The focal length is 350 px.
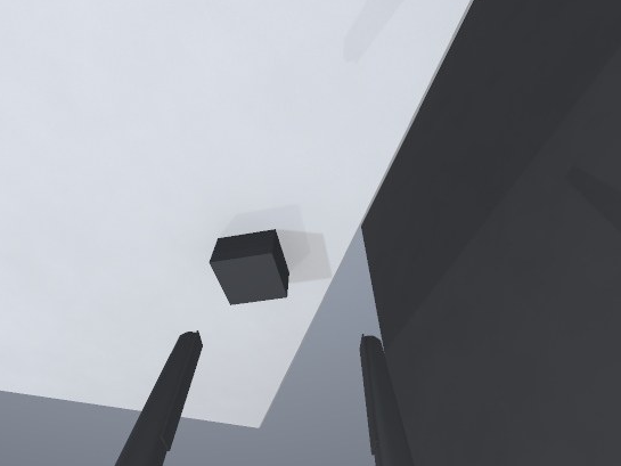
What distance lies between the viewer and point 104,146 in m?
0.169

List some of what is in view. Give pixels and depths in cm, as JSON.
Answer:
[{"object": "block", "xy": [251, 267], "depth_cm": 18.4}]

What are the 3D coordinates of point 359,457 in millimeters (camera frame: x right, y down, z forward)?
(278, 1269, 1864)

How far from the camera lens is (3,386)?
0.976 feet

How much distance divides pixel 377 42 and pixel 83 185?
158 mm

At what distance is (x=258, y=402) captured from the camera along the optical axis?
1.019 ft

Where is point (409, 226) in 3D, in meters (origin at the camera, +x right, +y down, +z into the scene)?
(0.149, -0.009, 0.519)

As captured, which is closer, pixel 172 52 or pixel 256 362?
pixel 172 52

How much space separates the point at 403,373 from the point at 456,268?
0.491ft

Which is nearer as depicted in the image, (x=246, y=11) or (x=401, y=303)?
(x=246, y=11)

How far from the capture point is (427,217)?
0.472 meters

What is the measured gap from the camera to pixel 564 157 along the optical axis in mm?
281

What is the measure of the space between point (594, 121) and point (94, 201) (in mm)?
345

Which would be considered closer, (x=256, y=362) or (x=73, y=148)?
(x=73, y=148)

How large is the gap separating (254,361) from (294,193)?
15.8cm

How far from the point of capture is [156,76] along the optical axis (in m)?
0.151

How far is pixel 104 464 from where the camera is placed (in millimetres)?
1946

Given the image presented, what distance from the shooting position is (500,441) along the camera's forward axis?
0.260 meters
